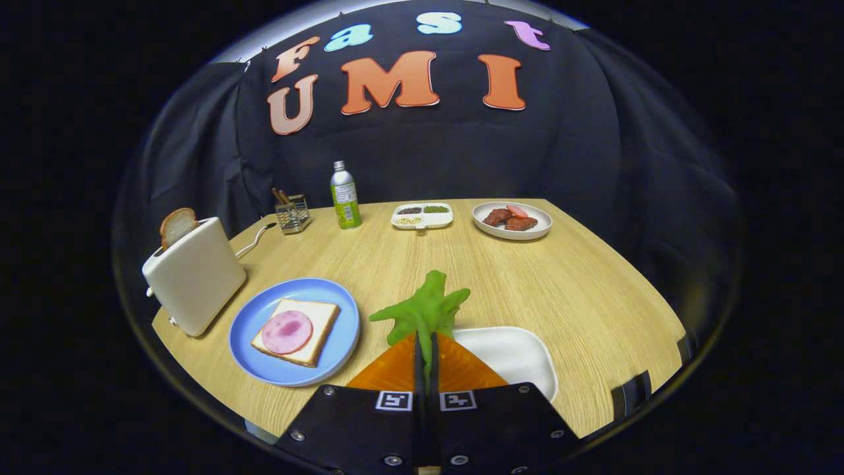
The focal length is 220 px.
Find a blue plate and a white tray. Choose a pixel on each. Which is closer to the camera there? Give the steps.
Blue plate: at (273, 370), depth: about 15.7 cm
White tray: at (432, 220), depth: about 54.6 cm
Depths: 15.7 < 54.6
Closer: blue plate
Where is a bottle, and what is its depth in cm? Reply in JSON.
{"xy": [344, 192], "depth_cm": 50.7}
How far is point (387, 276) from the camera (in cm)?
35.9
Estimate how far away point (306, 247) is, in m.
0.473
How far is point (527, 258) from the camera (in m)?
0.381
